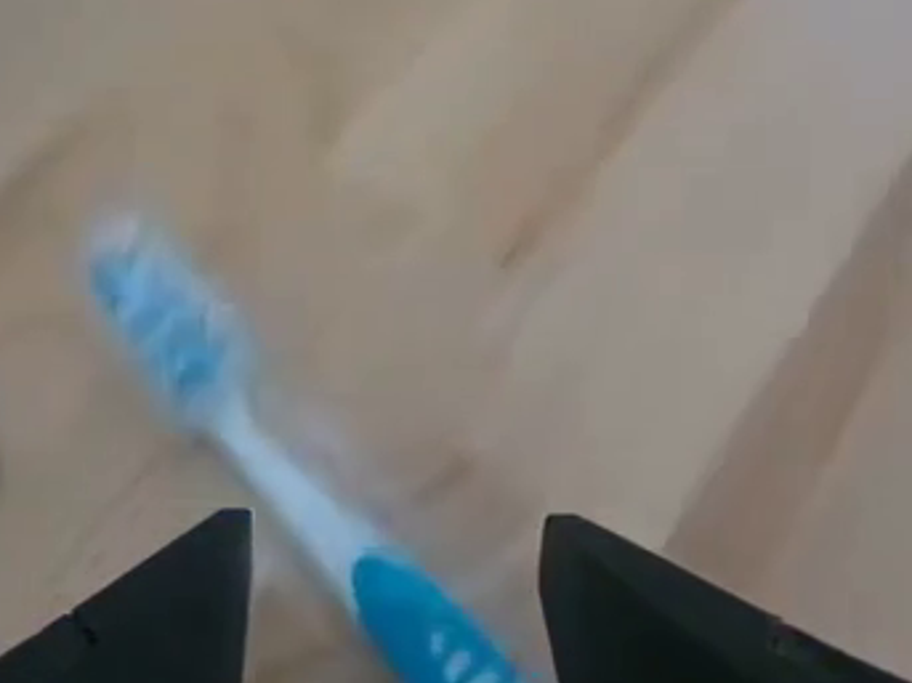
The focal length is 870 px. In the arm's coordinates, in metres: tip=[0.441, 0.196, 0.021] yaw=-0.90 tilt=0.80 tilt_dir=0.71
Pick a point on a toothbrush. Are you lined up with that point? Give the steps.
Toothbrush: at (176, 328)
Going straight down, the gripper lands at: (409, 577)
Error right in the image ≈ -0.039 m
Error up in the image ≈ 0.045 m
Image right, in the arm's axes = (cos(yaw), sin(yaw)) = (cos(-0.90), sin(-0.90)) = (0.622, -0.783)
Image up, in the arm's axes = (-sin(yaw), cos(yaw)) = (0.783, 0.622)
Move = error right · image right + error up · image up = -0.039 · (0.622, -0.783) + 0.045 · (0.783, 0.622) = (0.011, 0.059) m
Target = tip + move = (0.441, 0.196) + (0.011, 0.059) = (0.452, 0.255) m
Length of the move = √(0.011² + 0.059²) = 0.060 m
Lined up (within 0.02 m)? 0.060 ≥ 0.02, so no
